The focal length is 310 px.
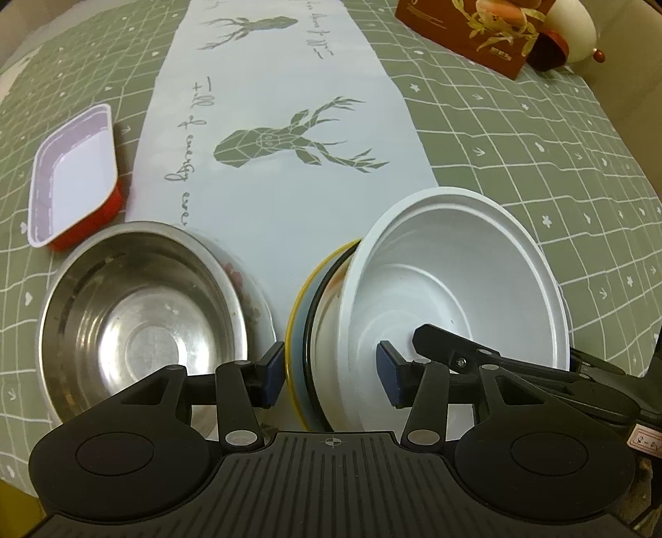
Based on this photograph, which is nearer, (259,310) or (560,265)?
(259,310)

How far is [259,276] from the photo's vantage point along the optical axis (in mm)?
226

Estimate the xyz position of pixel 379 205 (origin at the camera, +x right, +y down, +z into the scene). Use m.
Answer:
(0.039, -0.057, 0.253)

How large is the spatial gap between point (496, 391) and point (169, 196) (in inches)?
10.98

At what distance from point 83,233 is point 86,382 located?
13.4 centimetres

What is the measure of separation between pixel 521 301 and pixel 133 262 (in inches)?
10.80

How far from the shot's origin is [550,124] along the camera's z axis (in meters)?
0.330

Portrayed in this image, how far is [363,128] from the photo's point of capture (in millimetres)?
284

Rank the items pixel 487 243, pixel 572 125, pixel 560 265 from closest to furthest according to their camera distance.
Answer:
pixel 487 243
pixel 560 265
pixel 572 125

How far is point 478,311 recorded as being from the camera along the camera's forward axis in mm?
197

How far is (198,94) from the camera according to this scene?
29.2cm

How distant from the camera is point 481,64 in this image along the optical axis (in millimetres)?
368

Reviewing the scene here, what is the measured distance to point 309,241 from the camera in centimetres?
23.8

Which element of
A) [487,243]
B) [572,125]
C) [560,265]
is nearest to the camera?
[487,243]

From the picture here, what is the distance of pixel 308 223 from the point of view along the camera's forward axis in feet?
0.799

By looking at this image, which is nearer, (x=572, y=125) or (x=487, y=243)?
(x=487, y=243)

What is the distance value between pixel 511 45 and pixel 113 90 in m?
0.595

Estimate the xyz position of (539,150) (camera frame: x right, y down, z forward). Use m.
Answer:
(0.263, -0.156, 0.303)

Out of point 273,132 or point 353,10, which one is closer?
point 273,132

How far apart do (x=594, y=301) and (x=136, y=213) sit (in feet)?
1.521

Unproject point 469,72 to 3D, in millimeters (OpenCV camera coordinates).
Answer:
(202, -296, 351)

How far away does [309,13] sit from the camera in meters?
0.378

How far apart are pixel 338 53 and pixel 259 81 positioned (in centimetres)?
12.0
